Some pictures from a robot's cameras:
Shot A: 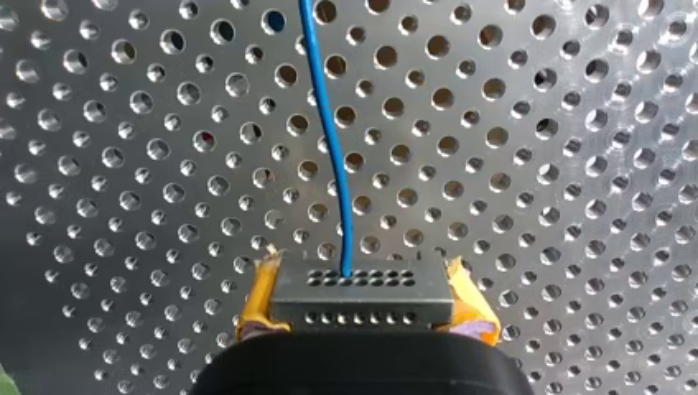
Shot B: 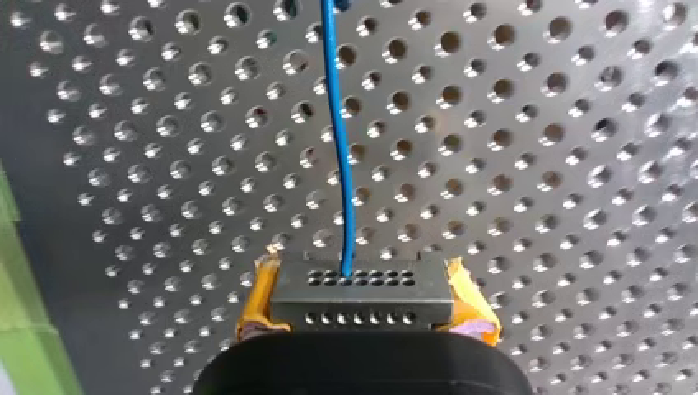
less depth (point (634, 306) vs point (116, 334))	point (634, 306)
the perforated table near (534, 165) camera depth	20.9 cm
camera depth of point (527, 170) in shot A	21.2 cm
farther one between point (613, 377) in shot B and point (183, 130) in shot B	point (613, 377) in shot B
